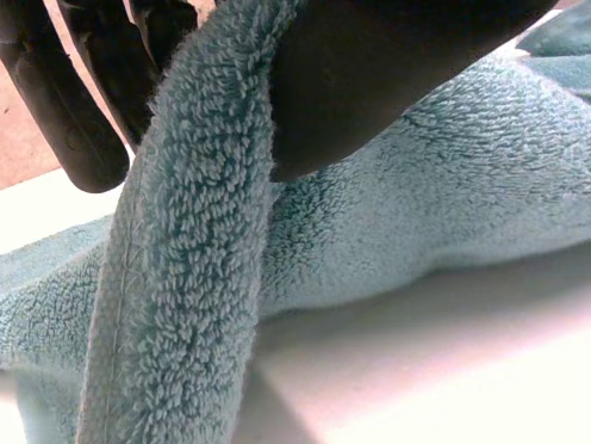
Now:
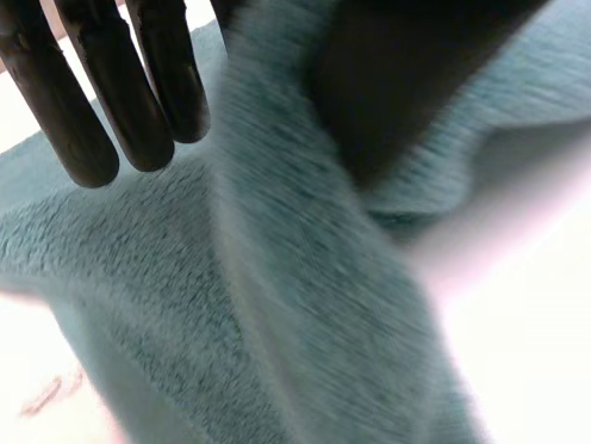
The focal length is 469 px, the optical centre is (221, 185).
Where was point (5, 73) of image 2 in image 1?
out of view
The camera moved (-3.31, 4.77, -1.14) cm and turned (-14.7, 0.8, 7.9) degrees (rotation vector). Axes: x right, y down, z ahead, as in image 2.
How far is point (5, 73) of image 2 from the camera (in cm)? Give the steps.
Match in image 1: out of view, so can't triangulate
Estimated depth ≈ 62.0 cm
